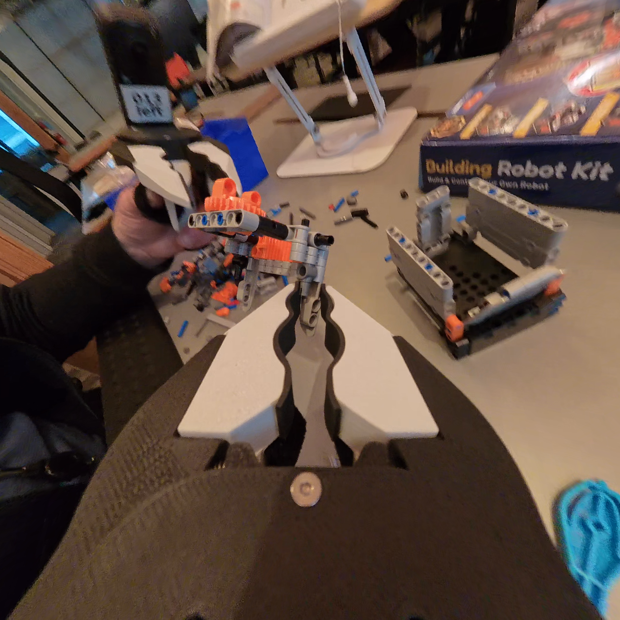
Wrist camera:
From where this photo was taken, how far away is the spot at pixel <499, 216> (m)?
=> 0.176 m.
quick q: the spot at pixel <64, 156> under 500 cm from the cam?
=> Yes.
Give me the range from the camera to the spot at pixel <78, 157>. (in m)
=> 1.627 m.
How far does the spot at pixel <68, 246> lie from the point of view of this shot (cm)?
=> 390.4 cm.
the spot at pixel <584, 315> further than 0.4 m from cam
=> No.
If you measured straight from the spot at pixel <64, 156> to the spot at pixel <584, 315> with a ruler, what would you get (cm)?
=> 315.7 cm.
